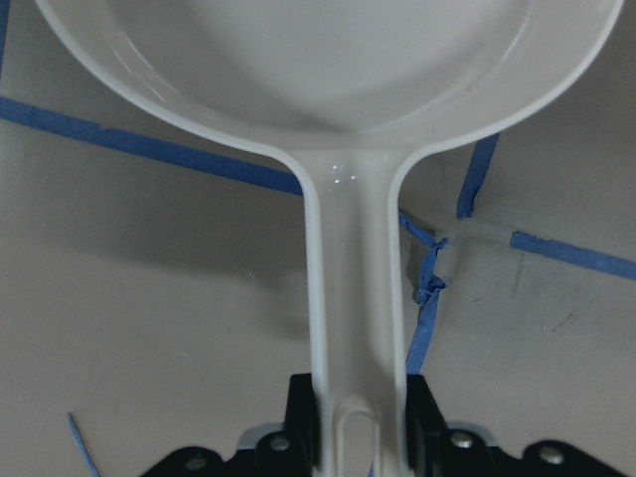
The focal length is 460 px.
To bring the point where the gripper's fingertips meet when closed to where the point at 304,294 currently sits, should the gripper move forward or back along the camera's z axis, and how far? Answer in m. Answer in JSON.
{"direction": "forward", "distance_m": 0.084}

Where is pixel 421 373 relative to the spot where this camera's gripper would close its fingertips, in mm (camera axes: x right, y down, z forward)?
(44, 17, 97)

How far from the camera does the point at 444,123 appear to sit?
0.615 feet

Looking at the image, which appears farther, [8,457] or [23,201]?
[8,457]

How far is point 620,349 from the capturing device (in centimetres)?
26.2

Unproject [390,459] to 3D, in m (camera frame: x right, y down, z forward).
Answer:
(0.022, 0.068, 0.143)

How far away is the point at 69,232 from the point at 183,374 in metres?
0.094

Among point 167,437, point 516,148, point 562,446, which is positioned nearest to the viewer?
point 562,446

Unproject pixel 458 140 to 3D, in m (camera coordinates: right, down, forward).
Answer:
(0.049, -0.036, 0.164)

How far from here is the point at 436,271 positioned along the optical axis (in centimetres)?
24.6

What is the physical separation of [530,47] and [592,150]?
0.078 m

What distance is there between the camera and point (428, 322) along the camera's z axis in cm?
25.2

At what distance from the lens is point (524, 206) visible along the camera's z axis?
242 mm

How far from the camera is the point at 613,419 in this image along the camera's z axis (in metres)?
0.271

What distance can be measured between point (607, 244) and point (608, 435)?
118 millimetres

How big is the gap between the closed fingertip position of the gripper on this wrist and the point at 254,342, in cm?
10.0

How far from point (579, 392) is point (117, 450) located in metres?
0.265

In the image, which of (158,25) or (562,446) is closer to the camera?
(562,446)

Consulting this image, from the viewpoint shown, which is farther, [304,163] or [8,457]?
[8,457]

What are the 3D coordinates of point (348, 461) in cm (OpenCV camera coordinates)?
(0.9, 7.2, 14.9)

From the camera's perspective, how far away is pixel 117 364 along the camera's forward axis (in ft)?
0.806

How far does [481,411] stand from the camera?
26.5 cm

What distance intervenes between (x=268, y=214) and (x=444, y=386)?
0.454 ft

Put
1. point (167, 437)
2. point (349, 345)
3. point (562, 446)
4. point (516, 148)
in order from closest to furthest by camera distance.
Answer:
1. point (562, 446)
2. point (349, 345)
3. point (516, 148)
4. point (167, 437)

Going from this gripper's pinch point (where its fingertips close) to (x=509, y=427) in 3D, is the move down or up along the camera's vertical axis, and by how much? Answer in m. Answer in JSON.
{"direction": "down", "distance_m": 0.052}

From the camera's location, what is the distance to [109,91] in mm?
218

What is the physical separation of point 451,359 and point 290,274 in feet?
0.335
